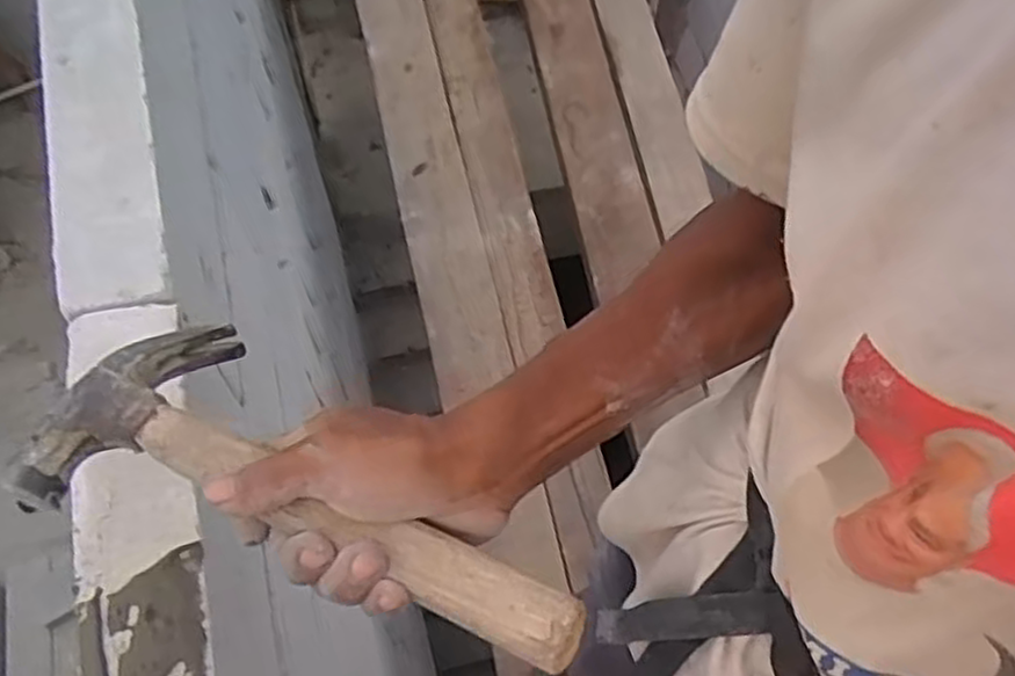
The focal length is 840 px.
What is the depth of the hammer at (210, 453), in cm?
41.0
